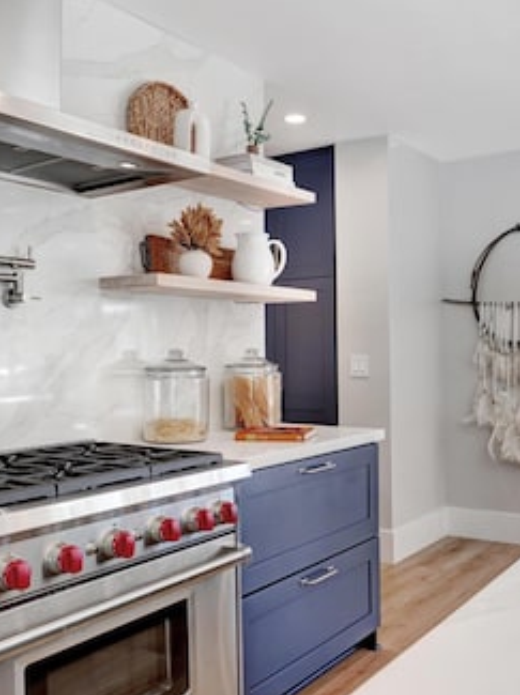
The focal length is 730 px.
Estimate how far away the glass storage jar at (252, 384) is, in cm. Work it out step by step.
Edge pixels: (251, 348), (251, 428)
Actual size ≈ 32.0 cm
Size in the image = 428 - 348 = 80 px
Distance from the camera = focal length × actual size / size in the image = 730 × 32.0 / 80 = 292.0 cm
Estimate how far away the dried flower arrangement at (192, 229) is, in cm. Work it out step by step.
Edge pixels: (168, 227), (223, 227)
Actual size ≈ 20.6 cm
Size in the image = 223 - 168 = 55 px
Distance from the camera = focal length × actual size / size in the image = 730 × 20.6 / 55 = 273.4 cm
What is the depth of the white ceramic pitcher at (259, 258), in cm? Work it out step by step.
Edge pixels: (232, 258), (287, 258)
Actual size ≈ 21.5 cm
Size in the image = 287 - 232 = 55 px
Distance from the camera = focal length × actual size / size in the image = 730 × 21.5 / 55 = 285.4 cm
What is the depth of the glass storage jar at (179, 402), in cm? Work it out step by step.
Edge pixels: (175, 348), (175, 444)
Actual size ≈ 34.2 cm
Size in the image = 444 - 348 = 96 px
Distance from the camera = focal length × actual size / size in the image = 730 × 34.2 / 96 = 260.1 cm
